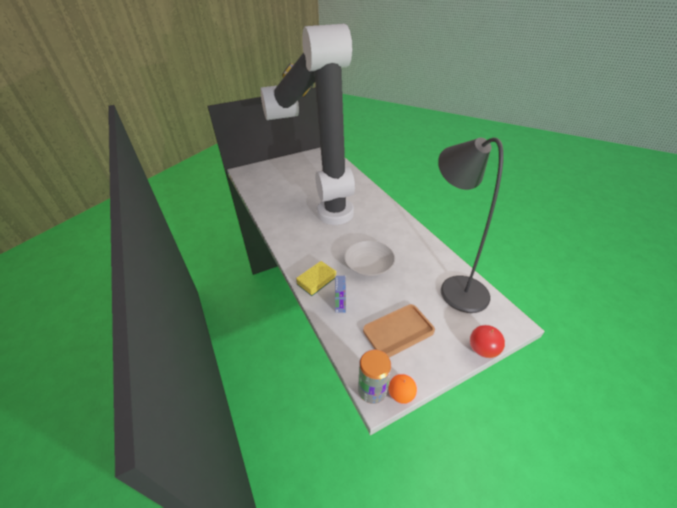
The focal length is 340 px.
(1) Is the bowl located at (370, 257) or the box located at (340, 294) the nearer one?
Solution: The box.
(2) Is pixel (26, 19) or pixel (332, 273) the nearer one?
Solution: Pixel (332, 273).
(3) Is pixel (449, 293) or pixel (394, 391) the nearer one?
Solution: Pixel (394, 391).
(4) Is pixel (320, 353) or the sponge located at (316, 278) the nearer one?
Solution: The sponge located at (316, 278).
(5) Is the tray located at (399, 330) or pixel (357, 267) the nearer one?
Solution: The tray located at (399, 330).
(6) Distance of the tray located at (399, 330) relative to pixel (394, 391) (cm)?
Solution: ~19.3 centimetres.
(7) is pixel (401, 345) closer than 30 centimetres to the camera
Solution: No.
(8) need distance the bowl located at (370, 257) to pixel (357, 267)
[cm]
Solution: ~6.3 centimetres.
